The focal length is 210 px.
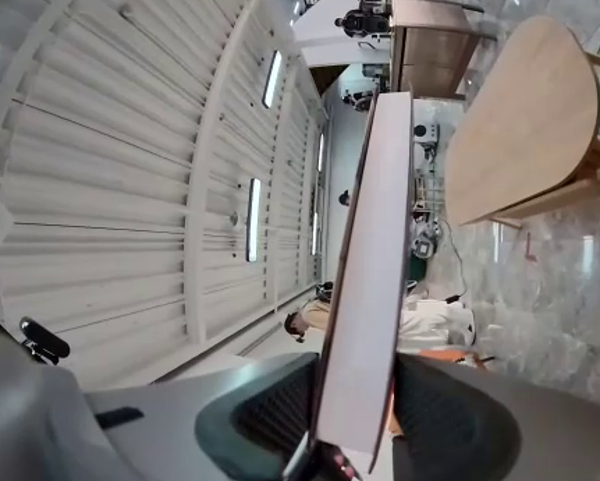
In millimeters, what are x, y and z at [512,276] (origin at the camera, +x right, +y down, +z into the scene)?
(1140, 193, 764)

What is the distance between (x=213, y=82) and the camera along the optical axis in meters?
2.263

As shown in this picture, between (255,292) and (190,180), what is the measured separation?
80.43 inches

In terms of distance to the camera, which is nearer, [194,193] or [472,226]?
[472,226]

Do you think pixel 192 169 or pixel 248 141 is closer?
pixel 192 169

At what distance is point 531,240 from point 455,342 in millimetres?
1205

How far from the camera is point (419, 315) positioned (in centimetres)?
132.9

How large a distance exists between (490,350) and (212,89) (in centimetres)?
363.1

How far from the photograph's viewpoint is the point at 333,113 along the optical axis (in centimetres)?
450.2

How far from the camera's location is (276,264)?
3.891m

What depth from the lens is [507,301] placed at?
0.791 m

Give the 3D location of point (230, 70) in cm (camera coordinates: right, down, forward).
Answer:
(-98.9, -211.4, 234.0)

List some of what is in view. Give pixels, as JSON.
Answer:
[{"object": "book", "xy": [365, 262]}]

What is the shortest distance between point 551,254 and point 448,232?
58.39 inches

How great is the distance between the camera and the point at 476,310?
3.765ft

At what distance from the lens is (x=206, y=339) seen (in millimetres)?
2238

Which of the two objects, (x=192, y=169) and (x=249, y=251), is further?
(x=249, y=251)

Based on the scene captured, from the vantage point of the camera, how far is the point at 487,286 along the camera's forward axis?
102.9 centimetres
